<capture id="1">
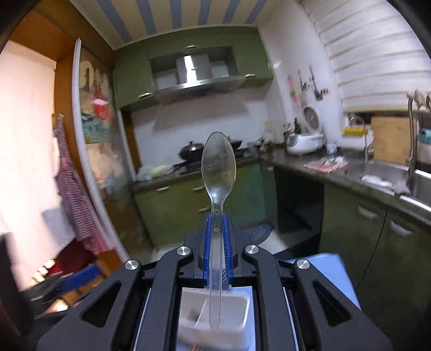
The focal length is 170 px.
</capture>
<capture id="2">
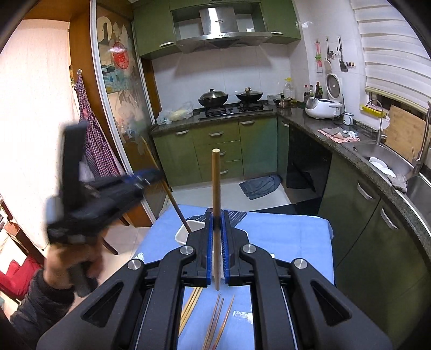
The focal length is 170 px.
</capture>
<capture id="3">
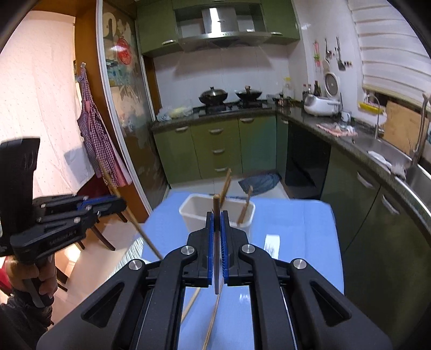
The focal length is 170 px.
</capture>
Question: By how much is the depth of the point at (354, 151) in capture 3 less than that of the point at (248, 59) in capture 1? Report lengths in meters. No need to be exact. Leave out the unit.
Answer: 0.9

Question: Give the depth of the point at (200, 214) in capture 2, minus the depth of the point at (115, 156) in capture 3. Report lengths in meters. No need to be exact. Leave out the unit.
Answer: -0.5

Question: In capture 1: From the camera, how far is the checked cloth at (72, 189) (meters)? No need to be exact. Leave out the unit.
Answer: 0.8

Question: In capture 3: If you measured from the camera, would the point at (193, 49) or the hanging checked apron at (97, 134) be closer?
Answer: hanging checked apron at (97, 134)

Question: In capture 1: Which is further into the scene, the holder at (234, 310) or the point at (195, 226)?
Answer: point at (195, 226)

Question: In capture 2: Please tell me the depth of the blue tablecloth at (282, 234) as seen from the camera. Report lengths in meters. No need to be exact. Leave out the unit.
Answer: 0.5

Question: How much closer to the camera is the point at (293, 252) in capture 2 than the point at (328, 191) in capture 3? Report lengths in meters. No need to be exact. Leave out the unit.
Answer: 0.5

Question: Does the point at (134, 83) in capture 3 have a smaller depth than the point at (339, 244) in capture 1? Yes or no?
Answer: no

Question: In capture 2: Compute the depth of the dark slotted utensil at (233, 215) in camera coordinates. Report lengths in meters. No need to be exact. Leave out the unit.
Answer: 0.6

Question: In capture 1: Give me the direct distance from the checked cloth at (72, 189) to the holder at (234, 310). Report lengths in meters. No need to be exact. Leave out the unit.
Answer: 1.2

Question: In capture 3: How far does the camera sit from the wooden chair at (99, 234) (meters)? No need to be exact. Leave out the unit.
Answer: 1.1

